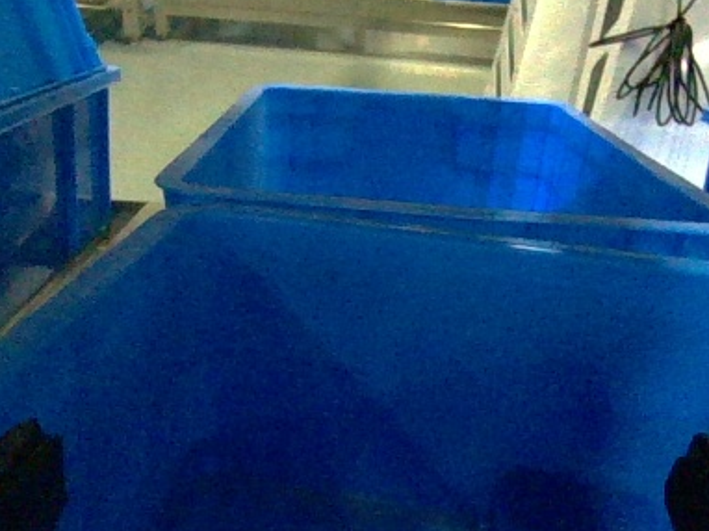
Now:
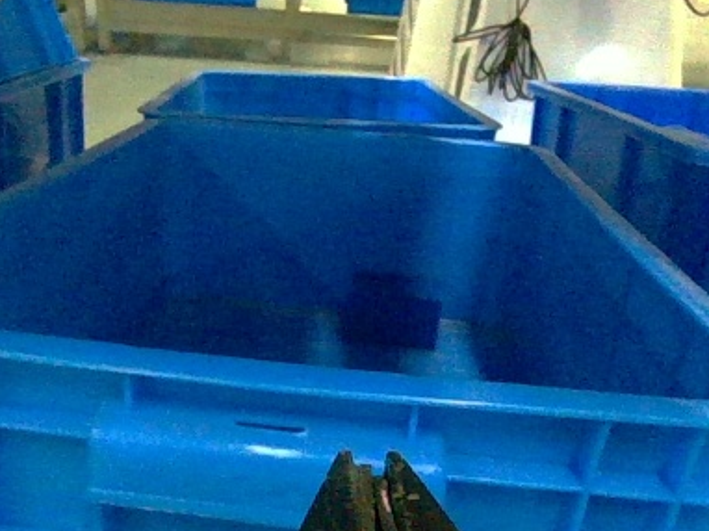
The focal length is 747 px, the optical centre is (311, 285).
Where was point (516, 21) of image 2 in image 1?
[678, 21]
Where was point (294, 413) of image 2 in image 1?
out of view
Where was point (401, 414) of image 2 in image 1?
out of view
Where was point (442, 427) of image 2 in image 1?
out of view
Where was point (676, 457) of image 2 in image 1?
out of view
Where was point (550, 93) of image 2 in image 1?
out of view
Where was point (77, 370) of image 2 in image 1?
out of view
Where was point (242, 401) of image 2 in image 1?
out of view
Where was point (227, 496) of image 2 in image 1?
out of view
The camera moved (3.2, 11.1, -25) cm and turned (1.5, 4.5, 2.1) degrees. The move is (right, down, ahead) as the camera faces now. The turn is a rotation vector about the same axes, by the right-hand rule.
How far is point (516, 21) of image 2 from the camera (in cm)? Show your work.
In image 1: (678, 21)
Lens distortion: small
Without the rotation = (678, 21) rotated by (-1.5, -4.5, -2.1) degrees = (596, 40)
Shift in x = 596 - 516 = 80 px
Pixels from centre = 596 - 311 = 285 px
Depth = (focal length * move right - pixels from centre * move ahead) / shift = (747 * 3.2 - 285 * (-25)) / 80 = (2390.4 - (-7125)) / 80 = 9515.4 / 80 = 118.9 cm
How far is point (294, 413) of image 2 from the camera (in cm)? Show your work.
In image 1: out of view, so can't triangulate
Depth by eye ≈ 22.1 cm
